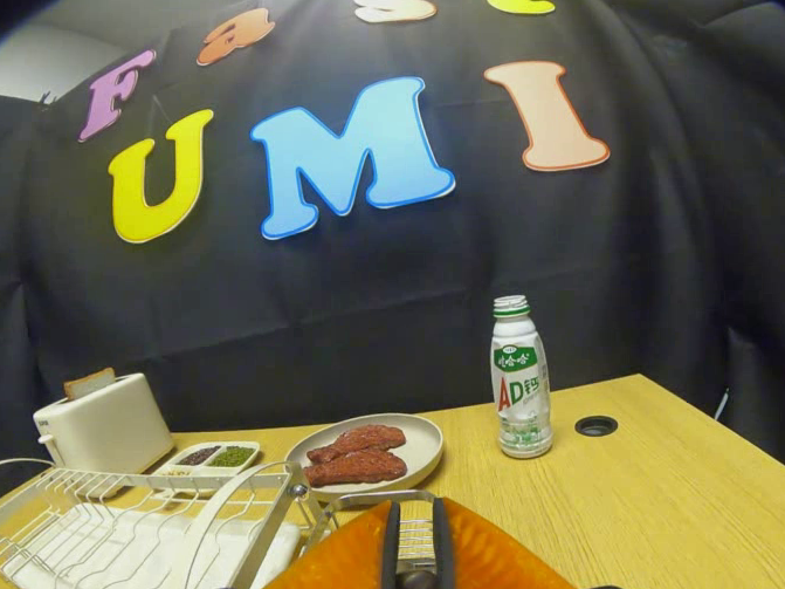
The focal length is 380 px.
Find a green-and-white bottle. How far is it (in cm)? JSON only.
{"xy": [517, 353], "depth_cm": 35.8}
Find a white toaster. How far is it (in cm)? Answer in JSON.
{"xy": [102, 429], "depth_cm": 39.8}
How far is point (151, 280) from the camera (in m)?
0.605
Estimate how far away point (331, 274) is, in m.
0.583
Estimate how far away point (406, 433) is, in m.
0.499
